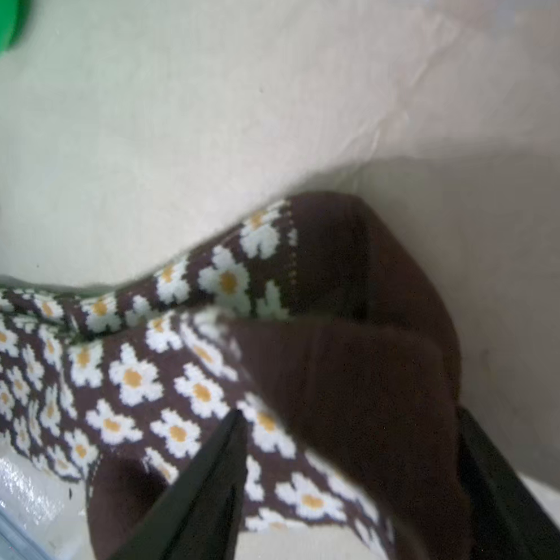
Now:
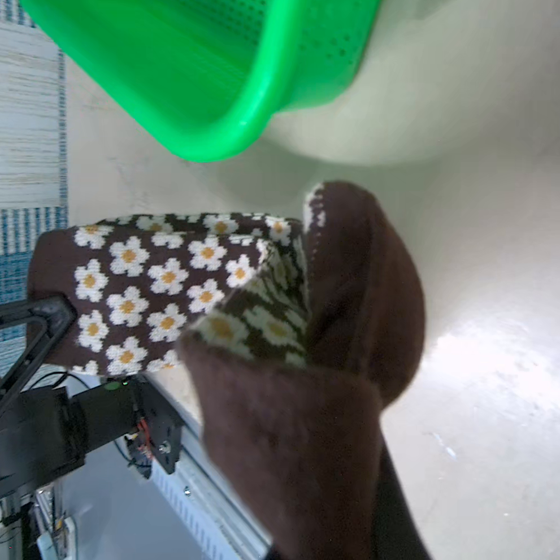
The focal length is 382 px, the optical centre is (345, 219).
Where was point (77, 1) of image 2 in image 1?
out of view
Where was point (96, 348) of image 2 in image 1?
moved
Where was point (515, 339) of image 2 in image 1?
hidden
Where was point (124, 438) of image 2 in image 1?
out of view
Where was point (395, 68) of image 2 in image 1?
[85, 5]
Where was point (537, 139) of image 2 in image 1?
[312, 175]
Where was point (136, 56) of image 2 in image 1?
out of view
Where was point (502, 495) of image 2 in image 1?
out of view
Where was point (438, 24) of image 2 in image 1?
out of view
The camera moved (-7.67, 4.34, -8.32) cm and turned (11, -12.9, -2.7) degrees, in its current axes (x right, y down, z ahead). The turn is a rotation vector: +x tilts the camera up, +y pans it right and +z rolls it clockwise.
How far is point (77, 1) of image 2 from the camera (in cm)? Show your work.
Match in image 1: out of view, so can't triangulate
Depth ≈ 33.1 cm
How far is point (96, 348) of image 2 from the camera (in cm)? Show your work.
Match in image 1: it moved, so can't triangulate
Depth ≈ 21.4 cm
